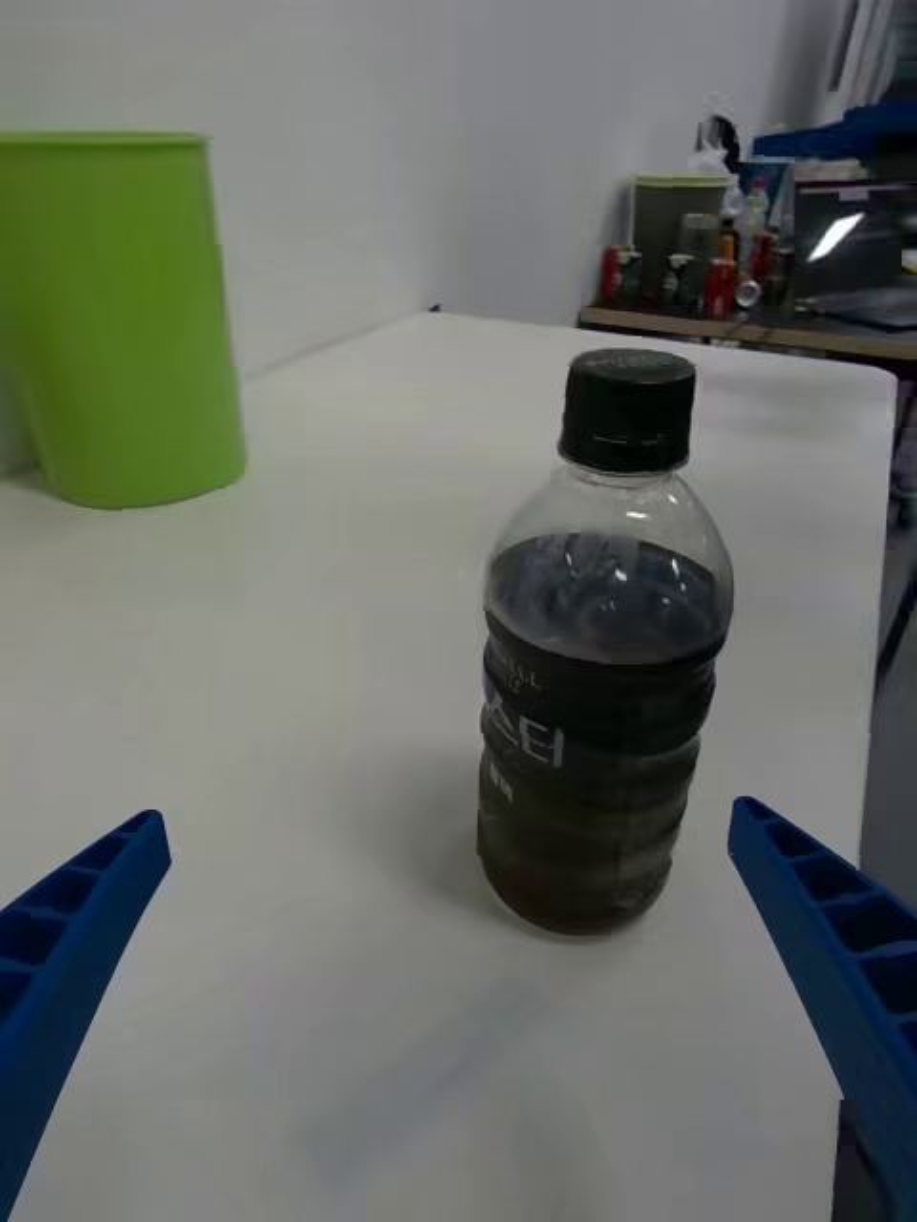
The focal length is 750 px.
Operator: How far should the jaws open to grab the bottle at x=606, y=621 (millimetres)? No need to be exact.
Robot: Maybe 61 mm.
Operator: How far should the jaws open to grab the black cap (millimetres)? No need to be exact.
Robot: Maybe 29 mm.
Operator: Tell which is farther away: the green bin or the black cap.
Robot: The farther one is the green bin.
